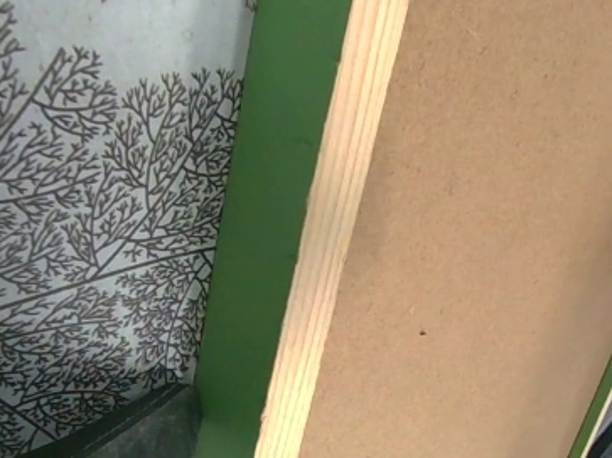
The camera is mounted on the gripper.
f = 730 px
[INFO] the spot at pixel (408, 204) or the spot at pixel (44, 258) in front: The spot at pixel (44, 258)
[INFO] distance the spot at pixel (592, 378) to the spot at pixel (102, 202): 35.3cm
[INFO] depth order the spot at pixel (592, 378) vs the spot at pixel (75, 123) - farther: The spot at pixel (592, 378)
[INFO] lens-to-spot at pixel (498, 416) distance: 29.5cm
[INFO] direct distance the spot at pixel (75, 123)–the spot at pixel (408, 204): 8.6cm
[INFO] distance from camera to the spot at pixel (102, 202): 12.1cm
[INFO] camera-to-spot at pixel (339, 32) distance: 11.9cm
